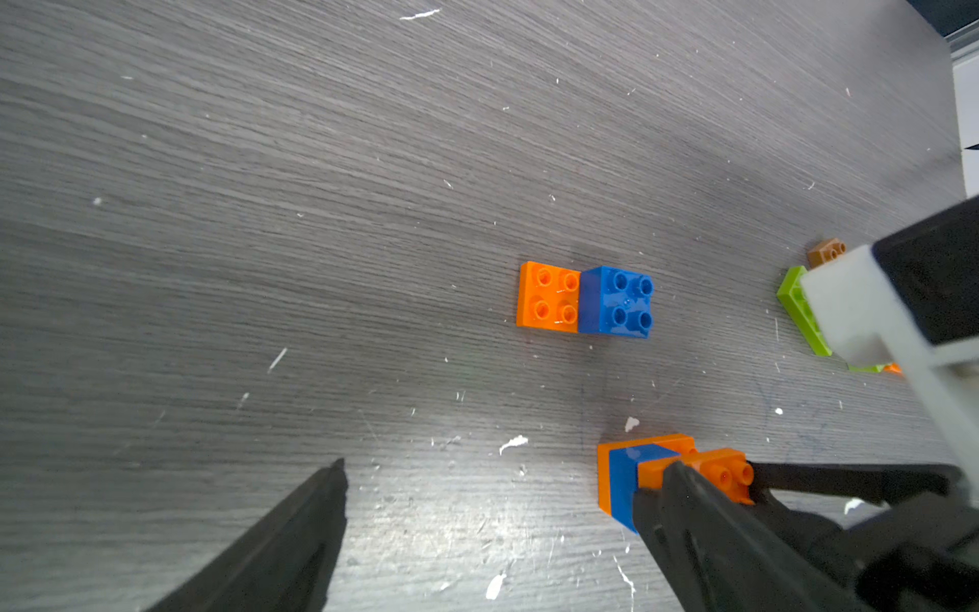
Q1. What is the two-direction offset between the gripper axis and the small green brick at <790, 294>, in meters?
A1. right 0.225 / down 0.028

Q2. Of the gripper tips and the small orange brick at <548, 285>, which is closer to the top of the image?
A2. the small orange brick at <548, 285>

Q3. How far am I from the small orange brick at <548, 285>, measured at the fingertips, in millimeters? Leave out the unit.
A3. 107

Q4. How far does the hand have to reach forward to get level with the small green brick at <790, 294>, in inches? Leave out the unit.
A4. 6.7

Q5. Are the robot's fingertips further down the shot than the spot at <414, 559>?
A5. no

